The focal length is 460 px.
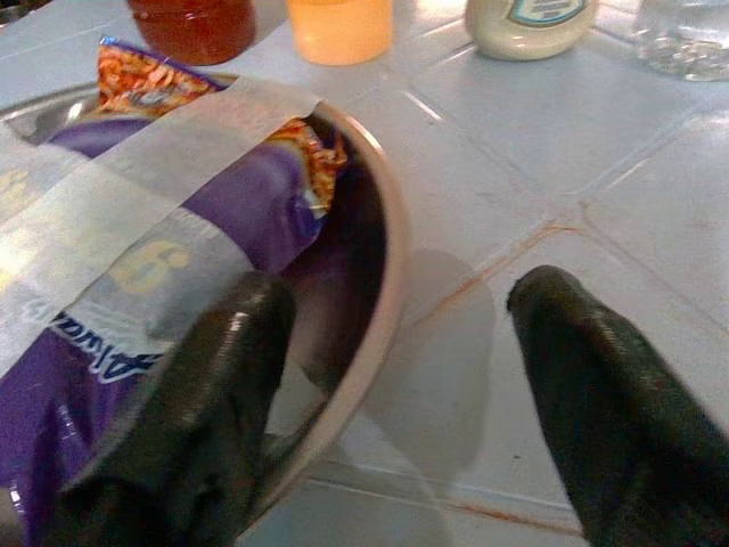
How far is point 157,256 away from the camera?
0.10 metres

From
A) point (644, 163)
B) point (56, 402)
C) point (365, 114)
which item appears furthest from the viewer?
point (365, 114)

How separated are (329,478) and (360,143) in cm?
8.6

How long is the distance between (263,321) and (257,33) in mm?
230

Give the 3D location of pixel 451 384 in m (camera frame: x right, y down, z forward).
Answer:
(0.022, 0.029, 0.115)

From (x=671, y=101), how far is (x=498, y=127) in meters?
0.07

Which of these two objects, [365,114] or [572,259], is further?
[365,114]

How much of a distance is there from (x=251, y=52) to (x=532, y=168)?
16.4 centimetres

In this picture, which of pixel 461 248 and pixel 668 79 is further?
pixel 668 79

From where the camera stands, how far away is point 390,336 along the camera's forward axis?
0.09 metres

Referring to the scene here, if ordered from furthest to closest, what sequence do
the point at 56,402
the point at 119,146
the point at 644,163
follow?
the point at 644,163 → the point at 119,146 → the point at 56,402

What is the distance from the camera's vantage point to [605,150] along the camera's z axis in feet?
0.55

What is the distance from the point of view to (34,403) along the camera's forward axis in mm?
86

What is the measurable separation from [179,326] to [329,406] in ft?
0.12

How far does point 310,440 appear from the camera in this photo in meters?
0.08

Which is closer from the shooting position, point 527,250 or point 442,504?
point 442,504

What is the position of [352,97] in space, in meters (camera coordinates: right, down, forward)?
(-0.006, -0.079, 0.210)

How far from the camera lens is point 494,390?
11.3cm

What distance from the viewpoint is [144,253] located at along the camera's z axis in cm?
10.0

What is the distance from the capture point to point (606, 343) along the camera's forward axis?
6.7 centimetres

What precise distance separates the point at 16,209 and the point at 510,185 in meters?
0.14

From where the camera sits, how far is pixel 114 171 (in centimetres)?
11.6

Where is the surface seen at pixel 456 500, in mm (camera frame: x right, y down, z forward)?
(20, 50, 100)
